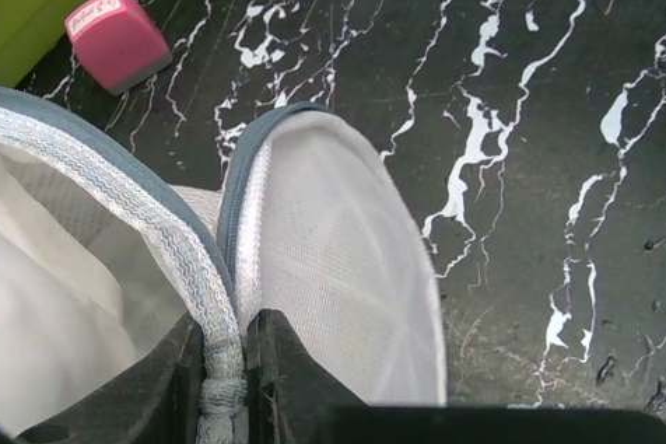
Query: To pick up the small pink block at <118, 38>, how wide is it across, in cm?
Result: roughly 4.3 cm
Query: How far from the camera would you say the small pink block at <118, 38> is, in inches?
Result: roughly 12.4 in
